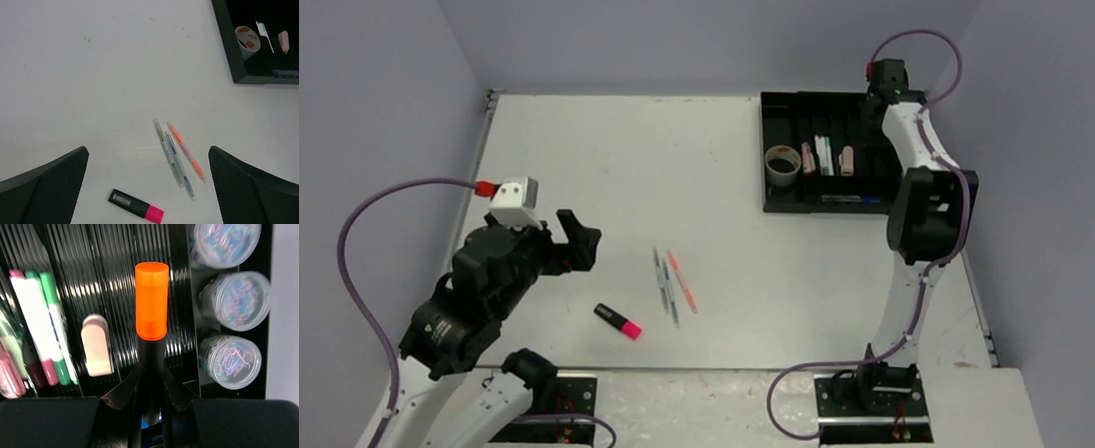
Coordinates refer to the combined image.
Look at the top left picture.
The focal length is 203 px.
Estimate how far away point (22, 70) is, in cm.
38.8
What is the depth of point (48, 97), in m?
0.39
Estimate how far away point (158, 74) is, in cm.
47.6
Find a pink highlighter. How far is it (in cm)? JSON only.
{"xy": [136, 206], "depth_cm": 36.1}
